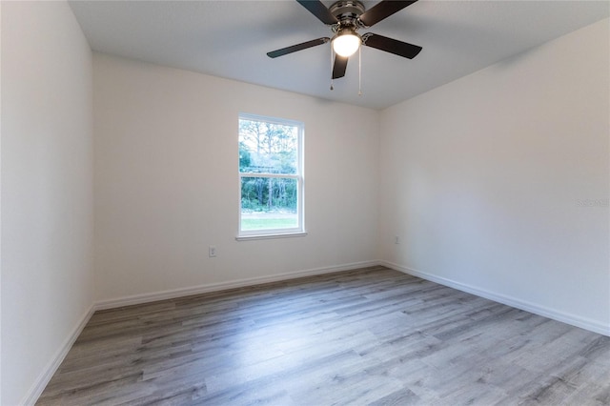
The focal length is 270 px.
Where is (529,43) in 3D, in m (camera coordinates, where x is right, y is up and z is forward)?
(2.03, 1.44, 2.40)

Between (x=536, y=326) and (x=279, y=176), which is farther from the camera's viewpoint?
(x=279, y=176)

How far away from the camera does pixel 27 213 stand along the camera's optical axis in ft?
4.61

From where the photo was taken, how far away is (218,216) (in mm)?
3137

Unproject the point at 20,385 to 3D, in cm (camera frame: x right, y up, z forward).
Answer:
(-140, -90, 131)

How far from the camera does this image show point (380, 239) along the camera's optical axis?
432 centimetres

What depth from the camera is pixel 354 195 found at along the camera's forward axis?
409 centimetres

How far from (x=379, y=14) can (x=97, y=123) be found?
2688 millimetres

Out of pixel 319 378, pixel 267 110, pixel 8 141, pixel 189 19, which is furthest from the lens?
pixel 267 110

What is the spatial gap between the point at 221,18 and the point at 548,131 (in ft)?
9.86

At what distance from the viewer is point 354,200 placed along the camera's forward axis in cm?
409

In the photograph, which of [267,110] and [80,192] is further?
[267,110]

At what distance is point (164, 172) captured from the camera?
2859 mm

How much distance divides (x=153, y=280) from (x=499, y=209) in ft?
12.2

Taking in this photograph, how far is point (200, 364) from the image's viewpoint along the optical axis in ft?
5.78

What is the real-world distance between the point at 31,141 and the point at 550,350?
359 cm

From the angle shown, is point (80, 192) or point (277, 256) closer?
point (80, 192)

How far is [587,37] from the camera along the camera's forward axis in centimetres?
218

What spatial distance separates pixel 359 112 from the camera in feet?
13.4

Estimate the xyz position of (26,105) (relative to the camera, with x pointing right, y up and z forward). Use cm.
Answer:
(-147, 52, 140)

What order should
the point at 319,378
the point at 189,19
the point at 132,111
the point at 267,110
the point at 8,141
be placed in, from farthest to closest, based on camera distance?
the point at 267,110
the point at 132,111
the point at 189,19
the point at 319,378
the point at 8,141

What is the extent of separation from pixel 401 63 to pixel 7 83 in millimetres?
2956

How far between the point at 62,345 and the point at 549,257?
13.0 feet
